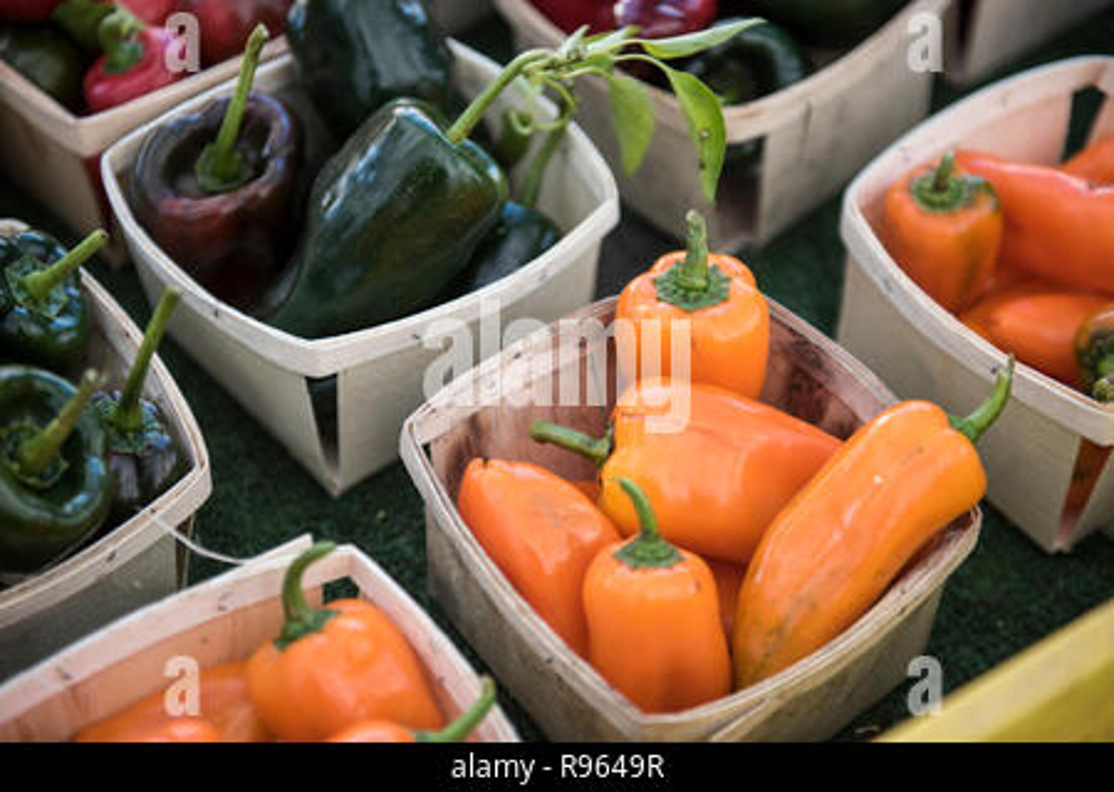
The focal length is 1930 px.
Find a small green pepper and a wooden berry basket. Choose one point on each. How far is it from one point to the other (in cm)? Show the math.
Small green pepper: at (142, 426), depth ≈ 55.1 cm
Wooden berry basket: at (540, 652), depth ≈ 50.5 cm
Offset in the image plane ≈ 12.8 cm
Depth offset = 55.1 - 50.5 = 4.6 cm
Total distance = sqrt(offset in the image plane^2 + depth offset^2) = sqrt(12.8^2 + 4.6^2) = 13.6 cm
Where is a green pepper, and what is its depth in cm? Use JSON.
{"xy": [446, 191], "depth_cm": 59.2}
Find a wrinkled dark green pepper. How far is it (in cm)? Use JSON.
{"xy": [224, 189], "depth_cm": 62.5}
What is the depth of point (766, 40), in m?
0.690
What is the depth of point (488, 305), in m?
0.591
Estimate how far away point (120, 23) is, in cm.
66.7
